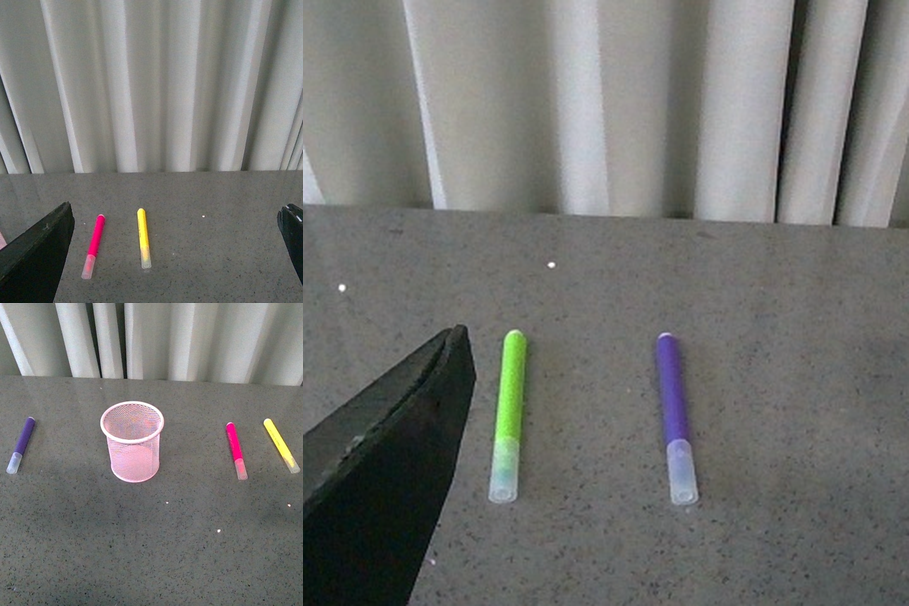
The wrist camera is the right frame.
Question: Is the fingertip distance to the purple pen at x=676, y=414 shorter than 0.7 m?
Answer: Yes.

